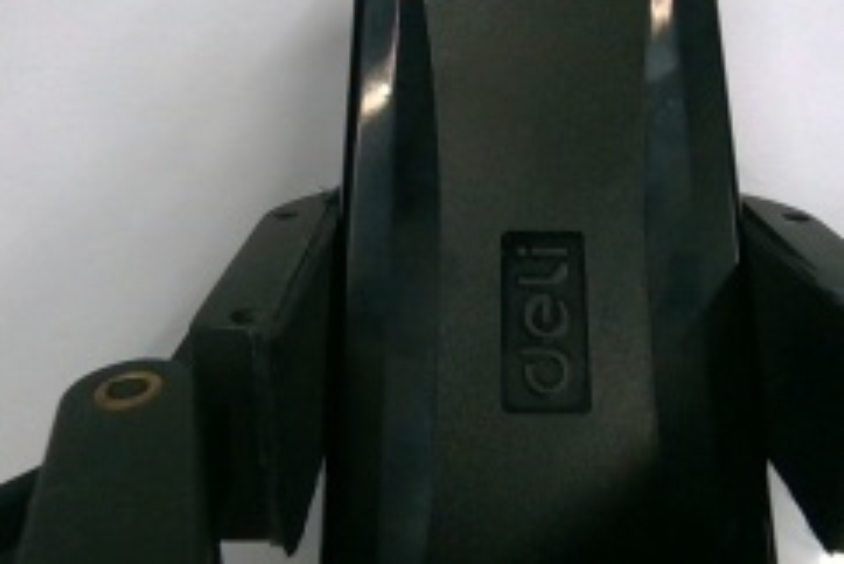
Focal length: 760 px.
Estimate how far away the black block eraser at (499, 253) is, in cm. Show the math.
True size ≈ 4.2 cm
Edge pixels: (344, 253), (737, 253)
Size in the image = 737 - 344 = 393 px
Distance from the camera = focal length · true size / size in the image = 760 · 4.2 / 393 = 8.1 cm
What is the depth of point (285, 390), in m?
0.068
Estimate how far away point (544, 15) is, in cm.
9.0
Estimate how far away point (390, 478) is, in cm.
7.3
